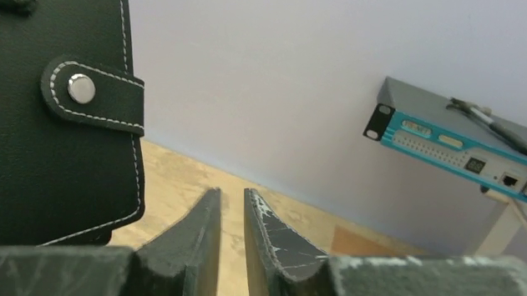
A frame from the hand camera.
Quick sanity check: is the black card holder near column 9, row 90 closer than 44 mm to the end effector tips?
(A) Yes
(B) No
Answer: (B)
